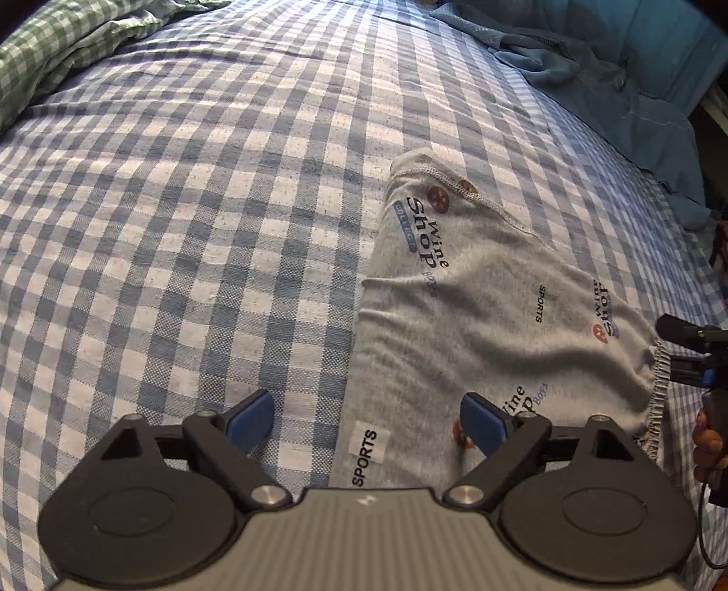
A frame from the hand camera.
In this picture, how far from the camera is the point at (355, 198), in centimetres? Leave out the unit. 22.4
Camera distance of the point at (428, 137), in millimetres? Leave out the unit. 289
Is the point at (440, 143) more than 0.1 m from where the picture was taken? yep
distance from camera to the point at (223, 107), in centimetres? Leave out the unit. 23.0
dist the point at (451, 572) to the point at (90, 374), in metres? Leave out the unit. 0.181
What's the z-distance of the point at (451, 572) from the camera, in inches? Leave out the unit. 1.6
